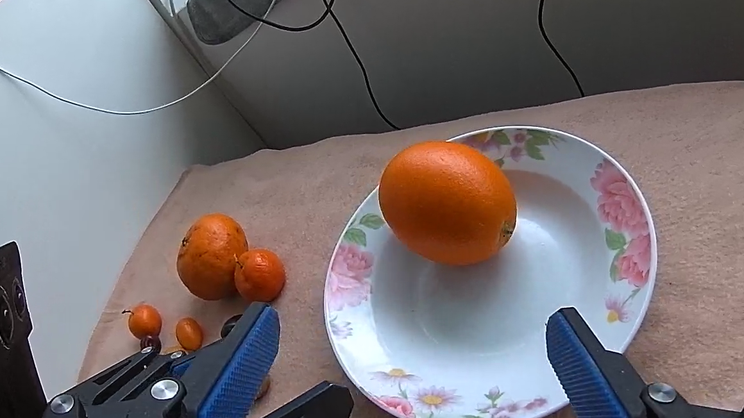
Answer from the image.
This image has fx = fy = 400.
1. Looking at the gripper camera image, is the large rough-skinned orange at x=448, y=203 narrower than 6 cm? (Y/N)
N
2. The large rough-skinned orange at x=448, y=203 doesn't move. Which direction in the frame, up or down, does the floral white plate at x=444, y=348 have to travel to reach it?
Up
